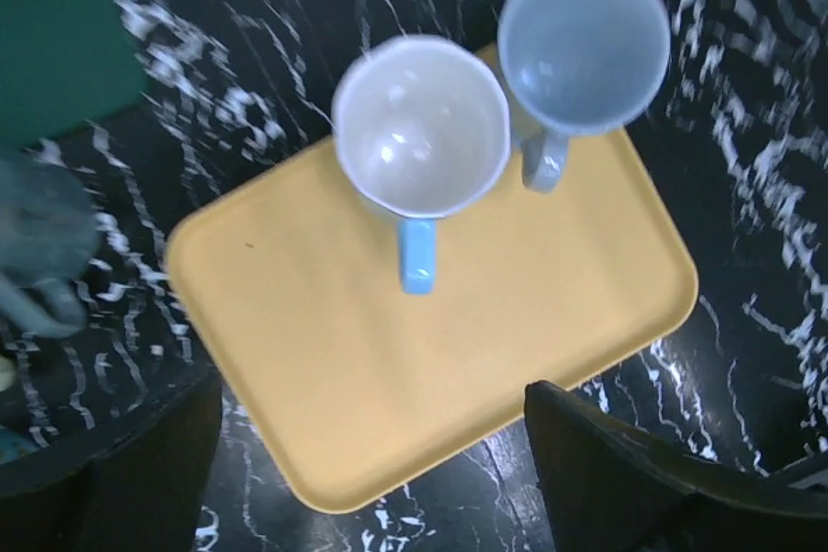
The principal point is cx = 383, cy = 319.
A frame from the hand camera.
**Question:** What is the vector from the point where the gripper's fingertips close together to the grey-blue mug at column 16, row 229? Camera axes: x forward, y left, z up. Unit: millimetres.
**Answer:** (132, 190, 66)

